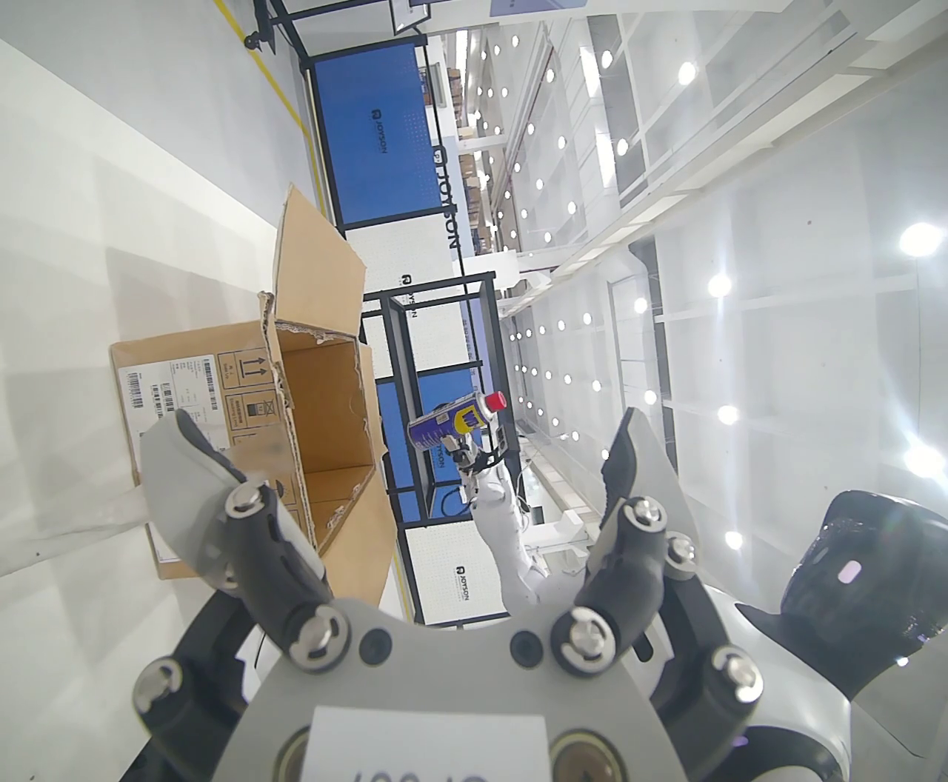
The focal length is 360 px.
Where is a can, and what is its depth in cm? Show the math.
Pixel: (469, 414)
Edges: (408, 438), (505, 399)
Size in the image = √((505 − 408)² + (438 − 399)²) = 105 px
True size ≈ 19.8 cm
Depth = focal length × true size / size in the image = 360 × 19.8 / 105 = 67.9 cm
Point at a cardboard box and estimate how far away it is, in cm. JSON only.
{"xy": [281, 389], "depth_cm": 32.0}
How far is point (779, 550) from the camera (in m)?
3.870
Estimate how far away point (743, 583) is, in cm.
414.5
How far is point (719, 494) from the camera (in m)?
4.422
